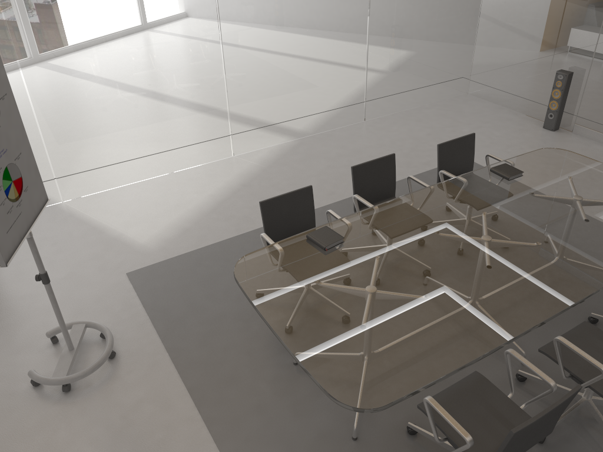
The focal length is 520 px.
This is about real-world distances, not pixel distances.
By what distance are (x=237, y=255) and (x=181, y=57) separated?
217 cm

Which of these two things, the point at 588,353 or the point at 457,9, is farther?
the point at 457,9

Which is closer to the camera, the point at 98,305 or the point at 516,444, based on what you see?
the point at 516,444

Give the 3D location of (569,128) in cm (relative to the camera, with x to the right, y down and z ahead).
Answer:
(327, -119, 636)

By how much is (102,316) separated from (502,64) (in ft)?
19.2

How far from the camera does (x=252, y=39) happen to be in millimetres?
5481

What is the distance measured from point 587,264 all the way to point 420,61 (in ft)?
14.8

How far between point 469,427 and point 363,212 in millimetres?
1542

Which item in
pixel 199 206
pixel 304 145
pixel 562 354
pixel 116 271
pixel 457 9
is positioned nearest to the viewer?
pixel 562 354

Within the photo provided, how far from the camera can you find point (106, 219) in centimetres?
493

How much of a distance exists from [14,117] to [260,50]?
3261mm

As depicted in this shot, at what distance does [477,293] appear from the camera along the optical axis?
2.82 metres

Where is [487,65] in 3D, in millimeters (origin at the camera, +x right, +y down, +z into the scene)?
(2541, -2196, 7119)

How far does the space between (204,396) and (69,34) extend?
3.38 m

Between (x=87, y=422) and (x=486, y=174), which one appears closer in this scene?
(x=87, y=422)

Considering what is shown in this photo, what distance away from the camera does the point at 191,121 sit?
218 inches

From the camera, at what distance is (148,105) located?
523 cm

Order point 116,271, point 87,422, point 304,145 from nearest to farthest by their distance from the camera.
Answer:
point 87,422, point 116,271, point 304,145

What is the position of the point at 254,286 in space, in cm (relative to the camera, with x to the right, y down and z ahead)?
(-26, 34, 291)

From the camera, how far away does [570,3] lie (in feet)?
19.3

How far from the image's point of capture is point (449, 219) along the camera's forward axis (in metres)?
3.44

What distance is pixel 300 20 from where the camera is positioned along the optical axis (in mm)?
5666

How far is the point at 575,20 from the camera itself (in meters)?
5.91
